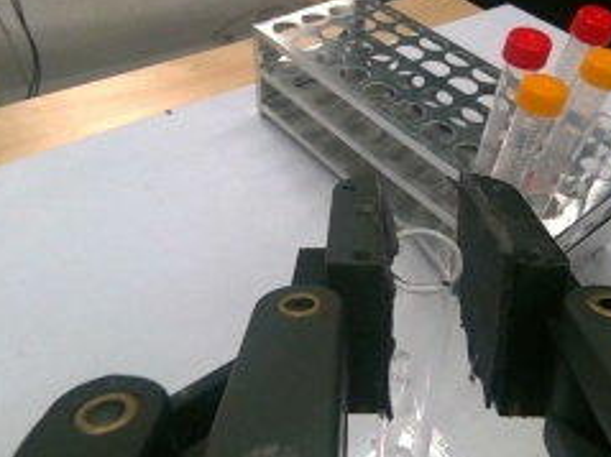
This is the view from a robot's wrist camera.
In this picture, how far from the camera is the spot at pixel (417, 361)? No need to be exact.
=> 111 mm
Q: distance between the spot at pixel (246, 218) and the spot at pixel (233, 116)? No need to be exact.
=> 110 mm
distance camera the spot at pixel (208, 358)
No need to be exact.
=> 281 mm
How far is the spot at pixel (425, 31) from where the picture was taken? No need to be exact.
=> 373 mm
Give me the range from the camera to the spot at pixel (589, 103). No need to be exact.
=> 255 mm
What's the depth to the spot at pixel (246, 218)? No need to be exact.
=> 349 mm
